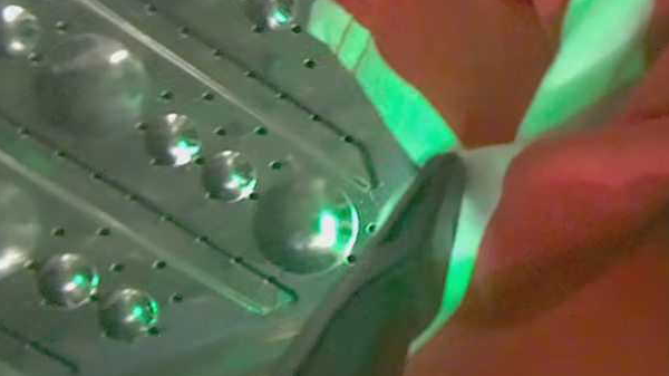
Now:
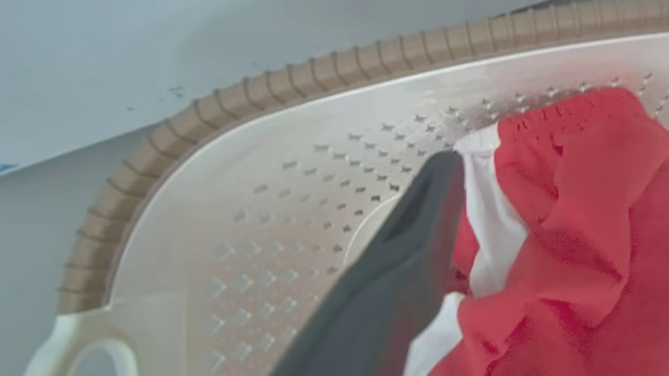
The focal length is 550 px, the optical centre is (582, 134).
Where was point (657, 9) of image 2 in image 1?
out of view
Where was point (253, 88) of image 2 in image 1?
out of view
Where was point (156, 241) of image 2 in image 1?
out of view
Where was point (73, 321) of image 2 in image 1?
out of view
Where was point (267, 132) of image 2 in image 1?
out of view
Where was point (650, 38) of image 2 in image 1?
out of view
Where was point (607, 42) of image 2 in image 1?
out of view
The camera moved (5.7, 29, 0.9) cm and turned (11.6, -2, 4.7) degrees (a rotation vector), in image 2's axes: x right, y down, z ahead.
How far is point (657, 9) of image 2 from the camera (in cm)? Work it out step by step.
In image 1: out of view, so can't triangulate
Depth ≈ 17.2 cm
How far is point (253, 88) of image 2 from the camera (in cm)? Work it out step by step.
In image 1: out of view, so can't triangulate
Depth ≈ 17.1 cm
